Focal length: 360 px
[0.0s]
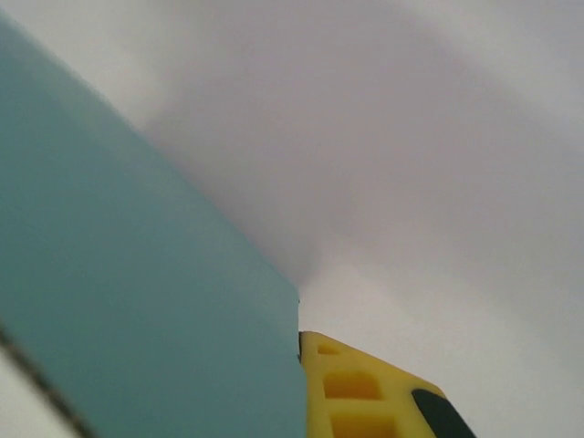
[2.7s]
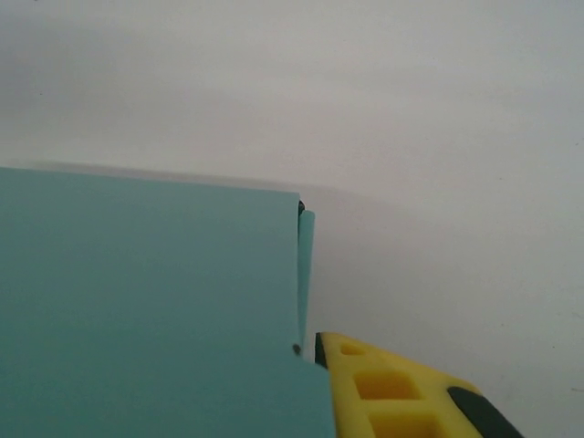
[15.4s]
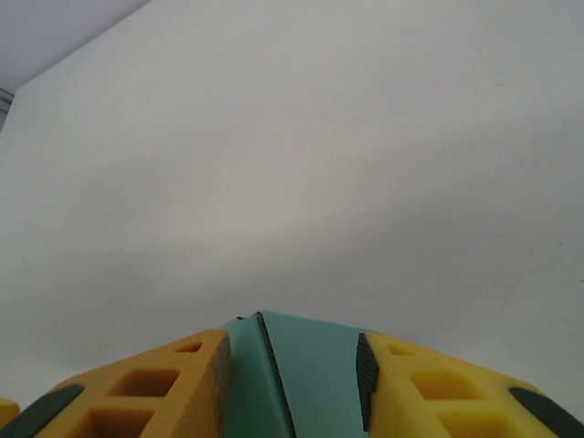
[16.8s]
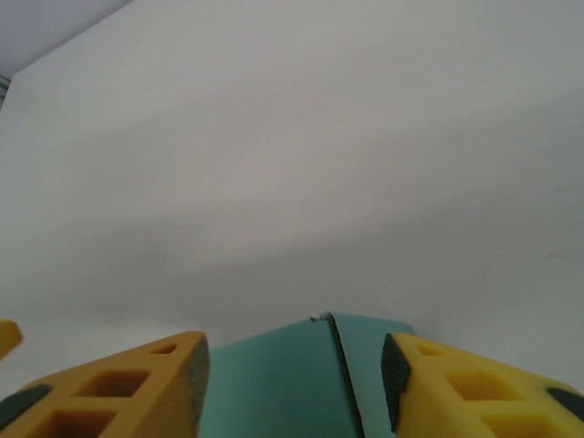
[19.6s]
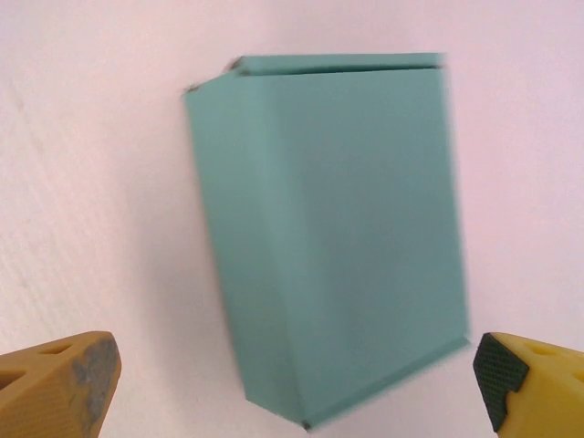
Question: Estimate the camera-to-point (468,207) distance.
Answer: roughly 242 millimeters

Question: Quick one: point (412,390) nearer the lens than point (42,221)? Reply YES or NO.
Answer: NO

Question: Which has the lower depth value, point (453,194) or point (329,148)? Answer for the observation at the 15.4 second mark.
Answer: point (453,194)

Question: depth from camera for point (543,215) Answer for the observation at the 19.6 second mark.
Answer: roughly 279 millimeters

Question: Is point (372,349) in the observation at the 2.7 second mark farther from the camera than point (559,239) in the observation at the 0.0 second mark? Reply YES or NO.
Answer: NO

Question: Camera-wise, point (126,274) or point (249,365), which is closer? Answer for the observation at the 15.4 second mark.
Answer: point (249,365)

